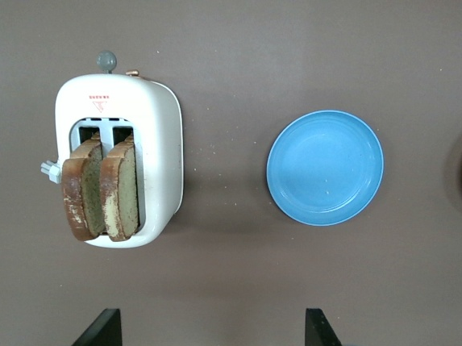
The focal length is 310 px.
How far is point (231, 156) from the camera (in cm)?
54.8
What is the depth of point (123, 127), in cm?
39.5
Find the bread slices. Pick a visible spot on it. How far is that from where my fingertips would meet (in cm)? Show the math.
Where the fingertips would meet: at (214, 315), depth ≈ 16.4 cm
Bread slices: at (102, 189), depth ≈ 32.1 cm
Forward = object depth − fingertip depth = 32.1 − 16.4 = 15.7 cm
Right of the fingertips ≈ -12.5 cm
Down from the fingertips ≈ -6.9 cm
Straight-line distance = √(forward² + right² + down²) = √(15.7² + (-12.5)² + (-6.9)²) = 21.2 cm
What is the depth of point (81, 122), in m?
0.376
